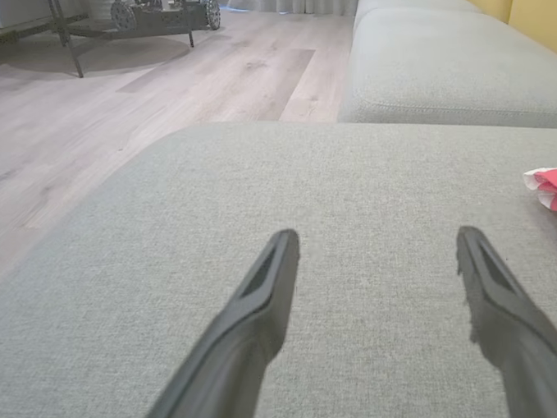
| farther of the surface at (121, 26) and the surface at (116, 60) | the surface at (121, 26) |
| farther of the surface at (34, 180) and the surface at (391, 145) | the surface at (34, 180) |
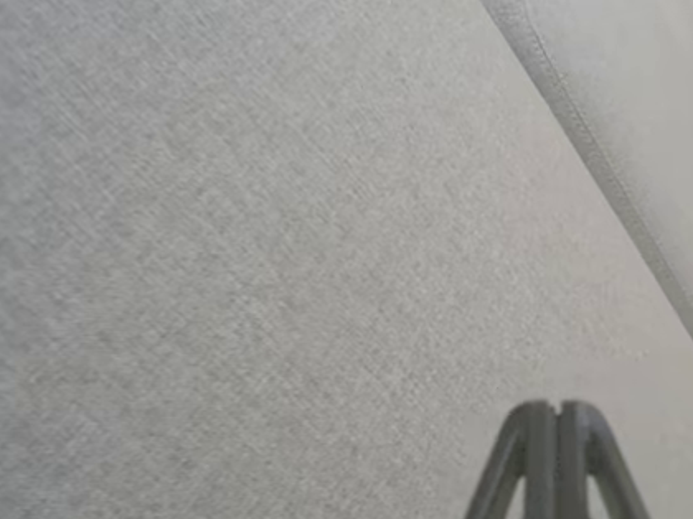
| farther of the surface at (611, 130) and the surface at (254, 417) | the surface at (611, 130) |
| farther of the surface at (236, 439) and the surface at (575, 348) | the surface at (575, 348) |
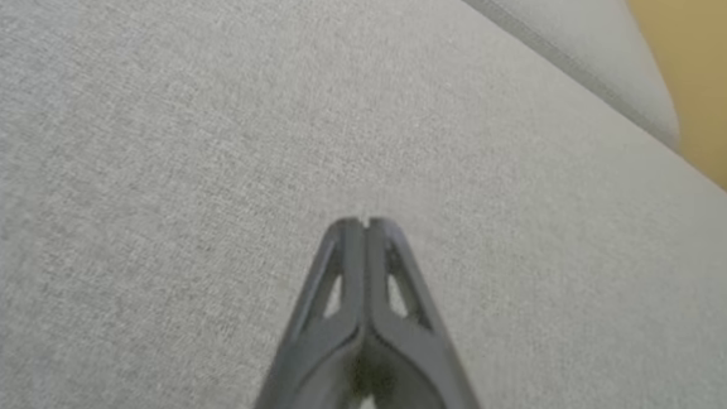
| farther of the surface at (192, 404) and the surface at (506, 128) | the surface at (506, 128) |
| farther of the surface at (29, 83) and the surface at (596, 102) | the surface at (596, 102) |
